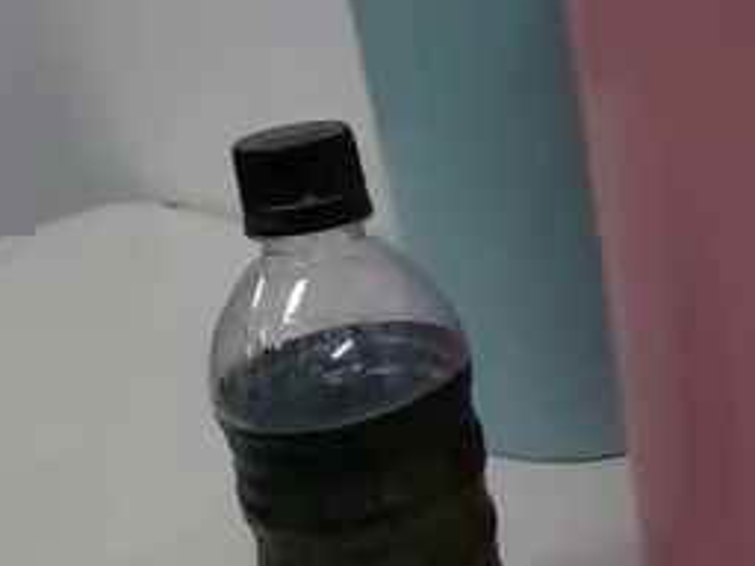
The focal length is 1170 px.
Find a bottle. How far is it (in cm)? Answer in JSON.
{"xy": [349, 420], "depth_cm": 27.8}
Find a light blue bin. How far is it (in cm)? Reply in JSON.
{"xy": [464, 48], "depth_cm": 41.9}
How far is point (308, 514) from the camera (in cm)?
28.9
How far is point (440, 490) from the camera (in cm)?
29.7
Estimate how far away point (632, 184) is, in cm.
31.8
